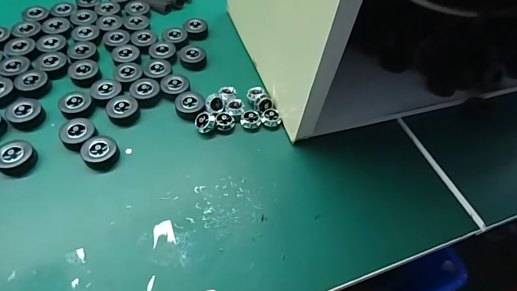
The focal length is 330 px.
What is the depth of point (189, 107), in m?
0.405
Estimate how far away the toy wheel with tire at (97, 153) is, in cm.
36.4
